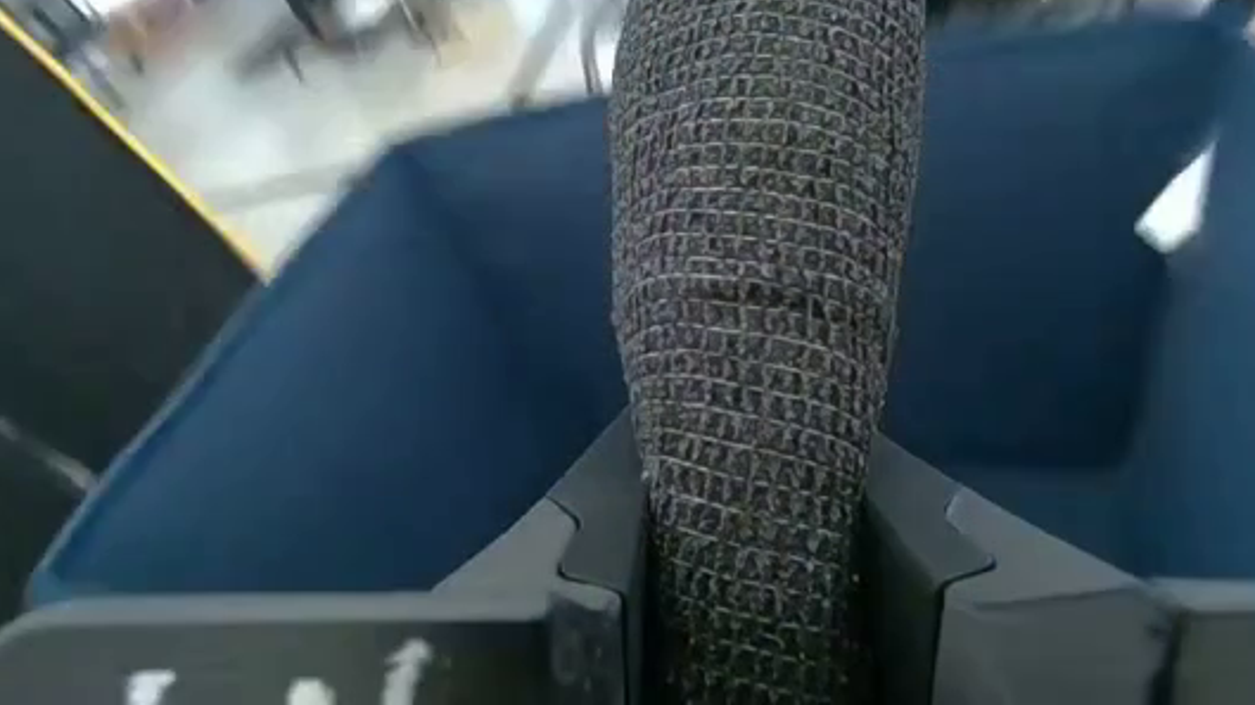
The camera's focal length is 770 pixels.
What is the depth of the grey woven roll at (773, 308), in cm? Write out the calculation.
Actual size ≈ 3.1 cm
Opposite edges: (613, 299), (893, 316)
Size in pixels = √((893 - 613)² + (316 - 299)²) = 281 px
Depth = focal length · actual size / size in pixels = 770 · 3.1 / 281 = 8.5 cm
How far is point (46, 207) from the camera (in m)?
1.54
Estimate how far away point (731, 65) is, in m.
0.08
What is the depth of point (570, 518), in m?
0.07
